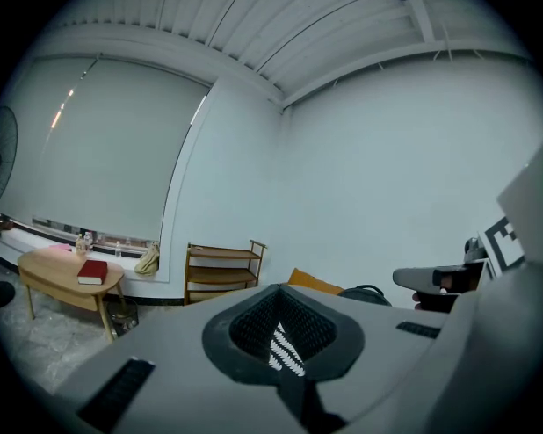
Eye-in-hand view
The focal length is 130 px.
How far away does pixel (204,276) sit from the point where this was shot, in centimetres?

108 centimetres

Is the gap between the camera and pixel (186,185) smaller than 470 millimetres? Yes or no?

No

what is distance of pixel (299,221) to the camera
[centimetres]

123 centimetres

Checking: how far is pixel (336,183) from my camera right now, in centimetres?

99 centimetres

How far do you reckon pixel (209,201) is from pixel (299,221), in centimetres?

91 centimetres

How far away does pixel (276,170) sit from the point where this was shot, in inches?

66 inches

